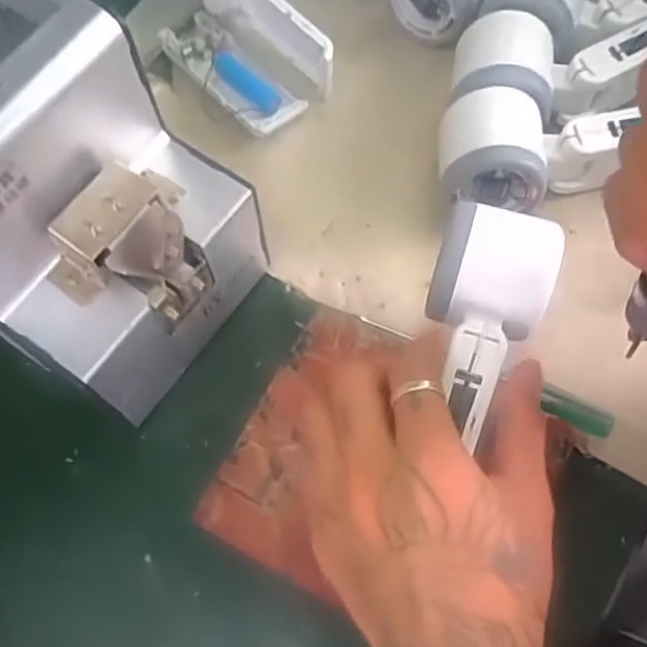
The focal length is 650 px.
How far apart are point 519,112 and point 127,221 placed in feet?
0.730

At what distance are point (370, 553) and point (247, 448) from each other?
0.332 ft

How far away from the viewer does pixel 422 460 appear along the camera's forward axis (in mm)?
223

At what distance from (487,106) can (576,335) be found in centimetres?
13.7

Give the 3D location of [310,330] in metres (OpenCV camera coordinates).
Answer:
(-0.006, 0.006, 0.336)

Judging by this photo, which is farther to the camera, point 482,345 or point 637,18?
point 637,18

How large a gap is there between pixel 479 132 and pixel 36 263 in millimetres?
246

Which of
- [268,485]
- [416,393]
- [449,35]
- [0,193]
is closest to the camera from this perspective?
[416,393]

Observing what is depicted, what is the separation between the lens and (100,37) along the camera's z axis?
28.6cm

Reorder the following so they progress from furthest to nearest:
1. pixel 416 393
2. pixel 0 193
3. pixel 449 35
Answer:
pixel 449 35, pixel 0 193, pixel 416 393

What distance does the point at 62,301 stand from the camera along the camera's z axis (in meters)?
0.304

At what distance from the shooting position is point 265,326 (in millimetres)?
379

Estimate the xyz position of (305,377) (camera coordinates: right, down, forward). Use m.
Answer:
(-0.009, 0.030, 0.324)

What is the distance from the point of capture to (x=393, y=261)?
0.397 metres

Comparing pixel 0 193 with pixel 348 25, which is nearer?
pixel 0 193

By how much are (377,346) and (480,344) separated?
0.058 metres

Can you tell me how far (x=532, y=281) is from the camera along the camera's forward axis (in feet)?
0.986

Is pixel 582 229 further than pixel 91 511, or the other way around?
pixel 582 229

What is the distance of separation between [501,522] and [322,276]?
206 millimetres

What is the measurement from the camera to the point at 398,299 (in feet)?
1.249

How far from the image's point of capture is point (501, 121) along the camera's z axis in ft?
1.254

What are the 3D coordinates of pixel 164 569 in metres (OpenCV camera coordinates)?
(-0.084, 0.131, 0.326)

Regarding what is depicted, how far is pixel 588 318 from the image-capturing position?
377 millimetres
